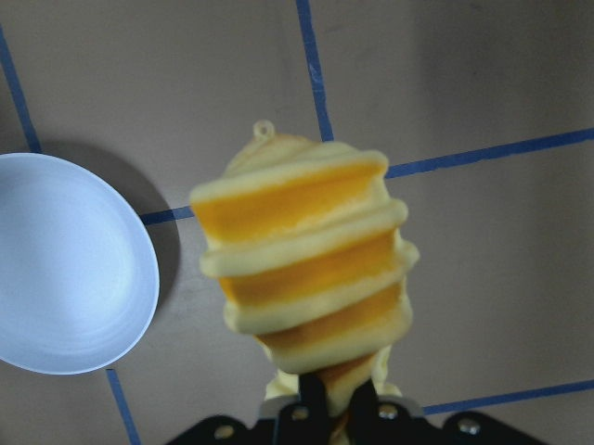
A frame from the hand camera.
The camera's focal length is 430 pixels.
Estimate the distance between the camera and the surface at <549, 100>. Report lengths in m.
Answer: 0.349 meters, roughly.
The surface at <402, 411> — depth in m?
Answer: Looks like 0.115 meters.
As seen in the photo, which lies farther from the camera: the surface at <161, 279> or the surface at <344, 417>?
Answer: The surface at <161, 279>, by depth.
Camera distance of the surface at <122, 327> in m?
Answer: Its depth is about 0.395 meters.
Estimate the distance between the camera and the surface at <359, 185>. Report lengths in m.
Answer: 0.120 meters from the camera.
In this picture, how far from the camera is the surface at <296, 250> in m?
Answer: Depth: 0.114 meters.
